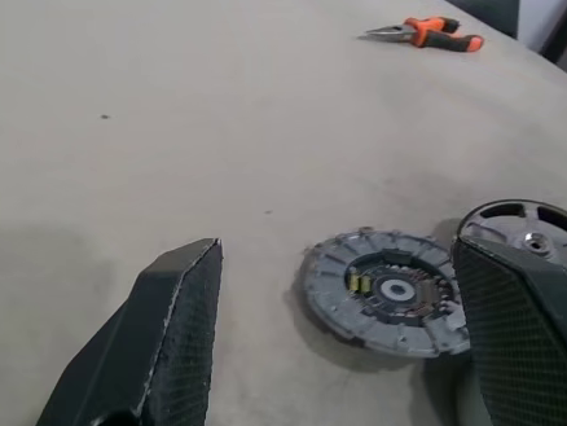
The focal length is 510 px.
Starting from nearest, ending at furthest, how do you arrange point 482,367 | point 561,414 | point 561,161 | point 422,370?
1. point 561,414
2. point 482,367
3. point 422,370
4. point 561,161

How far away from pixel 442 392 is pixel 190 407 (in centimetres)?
16.6

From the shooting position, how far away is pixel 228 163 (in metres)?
0.286

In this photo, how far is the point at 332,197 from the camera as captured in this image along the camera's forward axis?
28.6 cm

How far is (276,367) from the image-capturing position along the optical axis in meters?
0.201

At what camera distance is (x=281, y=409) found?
18.8 cm

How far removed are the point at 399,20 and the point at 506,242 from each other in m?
0.375

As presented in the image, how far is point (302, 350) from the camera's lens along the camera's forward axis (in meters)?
0.209

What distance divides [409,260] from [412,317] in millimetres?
40

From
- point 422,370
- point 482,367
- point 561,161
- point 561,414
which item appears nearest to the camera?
point 561,414

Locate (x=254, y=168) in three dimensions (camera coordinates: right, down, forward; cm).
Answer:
(-1.7, -2.5, 28.8)

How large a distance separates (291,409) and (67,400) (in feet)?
0.461

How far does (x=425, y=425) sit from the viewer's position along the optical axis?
20.0 cm

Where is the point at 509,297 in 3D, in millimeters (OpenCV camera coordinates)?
(36, 13, 79)

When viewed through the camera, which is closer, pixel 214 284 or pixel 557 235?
pixel 214 284

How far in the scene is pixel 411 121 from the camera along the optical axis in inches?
15.02

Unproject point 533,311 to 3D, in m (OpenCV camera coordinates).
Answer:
(0.036, 0.014, 0.071)

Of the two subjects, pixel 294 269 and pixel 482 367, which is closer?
pixel 482 367

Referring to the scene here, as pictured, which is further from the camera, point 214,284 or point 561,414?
point 214,284

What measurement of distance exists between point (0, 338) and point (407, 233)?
19.3 centimetres

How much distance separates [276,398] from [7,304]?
10.8 centimetres

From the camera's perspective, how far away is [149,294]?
7.4 centimetres

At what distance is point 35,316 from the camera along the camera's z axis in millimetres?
192
